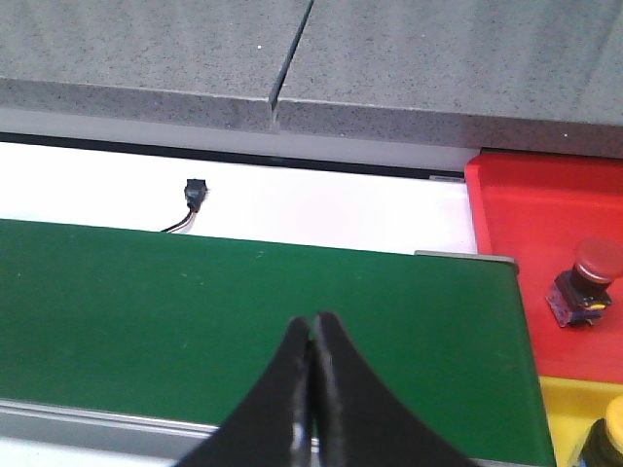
If the camera turned toward the yellow tray at column 576, row 403 and badly overshot, from which edge of the view would the yellow tray at column 576, row 403 leave, right or left?
left

If the gripper was sweeping leftward in the camera view to line up with the red button at column 600, row 257 and stopped now, which describes its error, stopped short or overshot?
overshot

If the image centre were the origin and the x-axis pointed left, would the red button at column 600, row 257's x value be positive or negative?
negative

